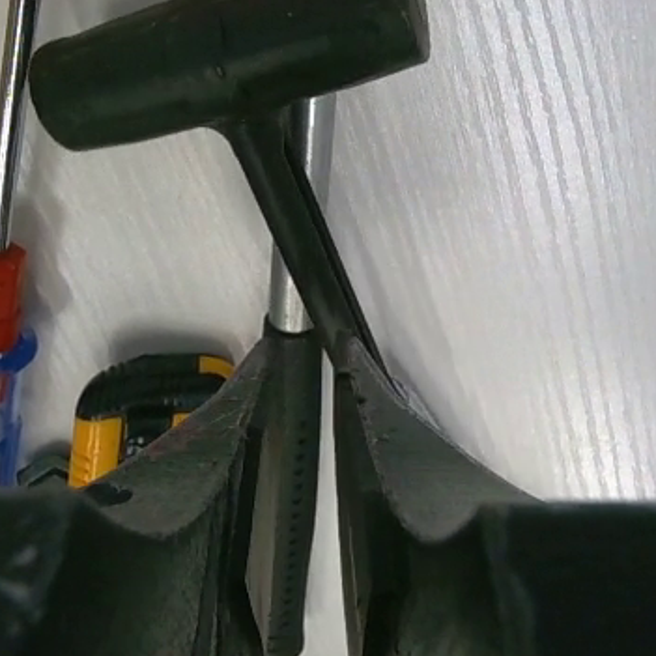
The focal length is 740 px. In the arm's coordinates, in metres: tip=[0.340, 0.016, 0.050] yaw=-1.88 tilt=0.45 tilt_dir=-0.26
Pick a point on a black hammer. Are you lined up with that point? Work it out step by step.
Black hammer: at (230, 43)
Going straight down, the gripper lands at: (311, 316)
Gap right in the image ≈ -0.014 m
Gap up in the image ≈ 0.061 m
Image right, in the arm's axes = (cos(yaw), sin(yaw)) = (cos(-1.88), sin(-1.88)) = (-0.304, -0.953)
Image up, in the arm's axes = (-sin(yaw), cos(yaw)) = (0.953, -0.304)
Move = gap right × image right + gap up × image up = -0.014 × (-0.304, -0.953) + 0.061 × (0.953, -0.304) = (0.062, -0.005) m
Goal = tip + move = (0.340, 0.016) + (0.062, -0.005) = (0.402, 0.011) m
Length of the move = √(0.062² + (-0.005)²) = 0.062 m
Lined up (within 0.02 m)? 0.062 ≥ 0.02, so no
